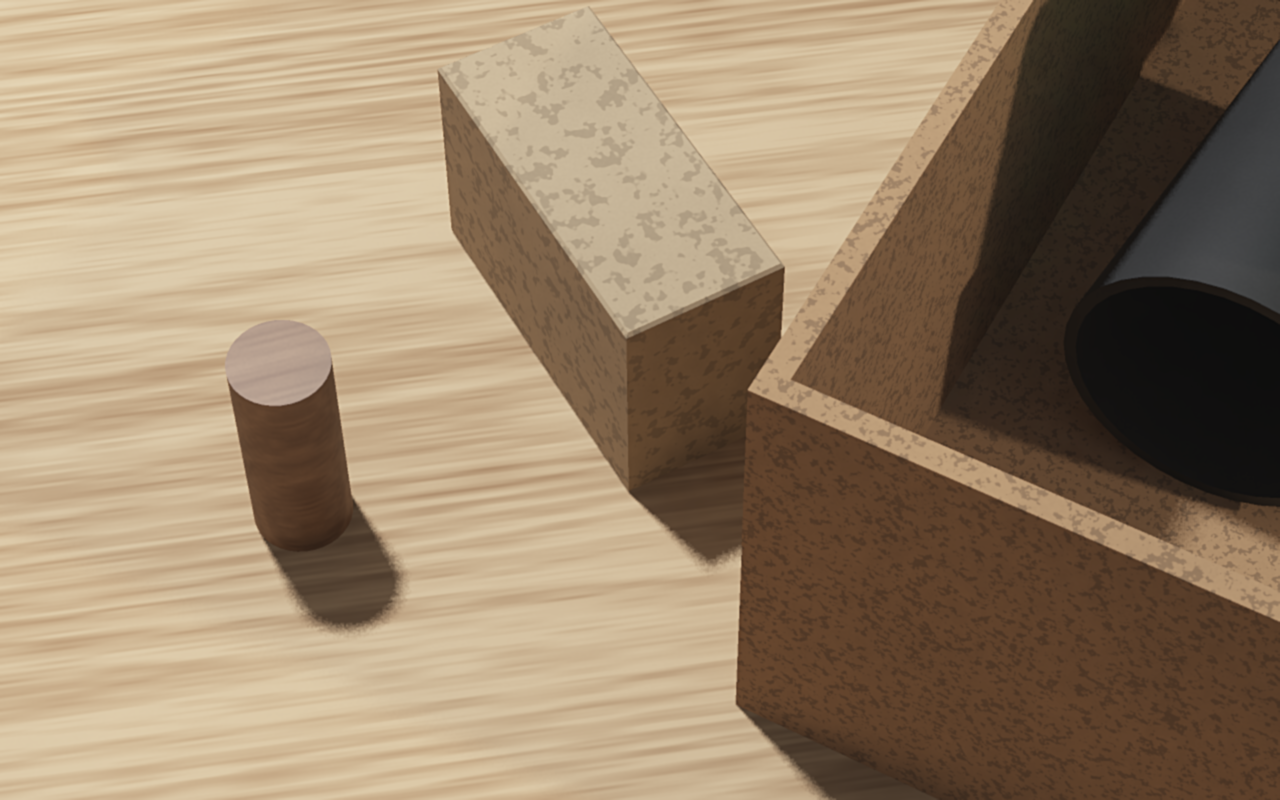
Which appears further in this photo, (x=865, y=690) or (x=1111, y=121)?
(x=1111, y=121)

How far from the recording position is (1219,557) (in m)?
0.707

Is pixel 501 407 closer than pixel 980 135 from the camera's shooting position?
No

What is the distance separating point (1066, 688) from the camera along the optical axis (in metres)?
0.614

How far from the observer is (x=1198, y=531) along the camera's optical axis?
71.1cm

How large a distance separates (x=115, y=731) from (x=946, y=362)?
0.681 feet

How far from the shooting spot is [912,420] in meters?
0.709

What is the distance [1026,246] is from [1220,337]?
52 mm

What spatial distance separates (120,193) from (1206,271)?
27.7 centimetres

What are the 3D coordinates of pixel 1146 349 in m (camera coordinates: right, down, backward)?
(0.119, -0.012, -0.724)

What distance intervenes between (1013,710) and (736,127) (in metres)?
0.212

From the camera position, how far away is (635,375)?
27.00 inches

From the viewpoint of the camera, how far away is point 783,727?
0.685m

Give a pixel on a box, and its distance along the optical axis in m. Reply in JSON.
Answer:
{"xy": [609, 243], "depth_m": 0.687}

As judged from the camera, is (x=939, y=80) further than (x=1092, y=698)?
Yes

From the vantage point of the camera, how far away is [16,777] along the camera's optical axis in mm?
679

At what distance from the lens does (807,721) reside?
0.678 metres

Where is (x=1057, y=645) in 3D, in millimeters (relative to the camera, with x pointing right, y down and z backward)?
(82, 48, -604)
